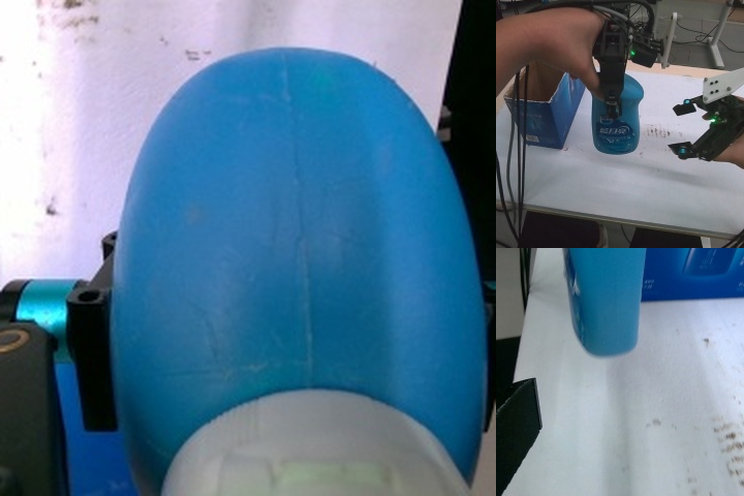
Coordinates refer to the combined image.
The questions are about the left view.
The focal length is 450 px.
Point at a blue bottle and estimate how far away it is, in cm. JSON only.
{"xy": [294, 257], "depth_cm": 6.8}
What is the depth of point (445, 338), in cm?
6.8
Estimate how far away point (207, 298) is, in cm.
6.7
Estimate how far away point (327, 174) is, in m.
0.071
